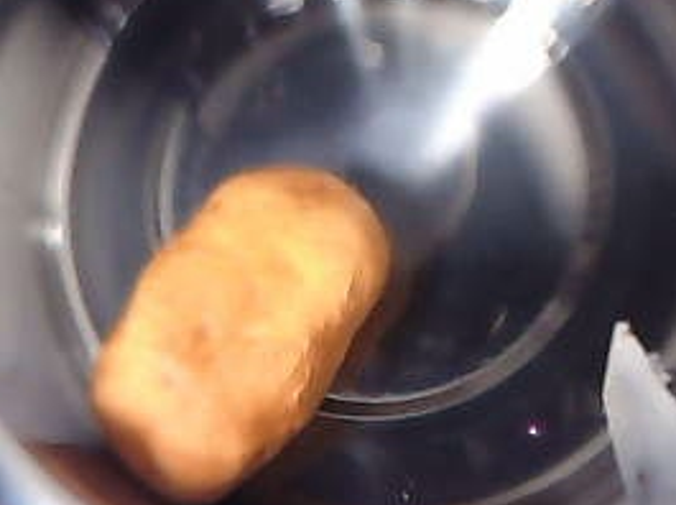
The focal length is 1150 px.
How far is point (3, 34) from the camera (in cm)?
30.5
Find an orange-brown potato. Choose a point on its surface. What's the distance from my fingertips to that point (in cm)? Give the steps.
Where the fingertips would meet: pixel (220, 386), depth ≈ 13.4 cm
Orange-brown potato: pixel (241, 330), depth ≈ 27.8 cm
Ahead = object depth - fingertip depth = 27.8 - 13.4 = 14.4 cm
Right of the fingertips ≈ 0.5 cm
Down from the fingertips ≈ 1.4 cm
Total distance = sqrt(ahead^2 + right^2 + down^2) = sqrt(14.4^2 + 0.5^2 + 1.4^2) = 14.5 cm
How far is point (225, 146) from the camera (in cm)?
36.4
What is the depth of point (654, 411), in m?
0.119
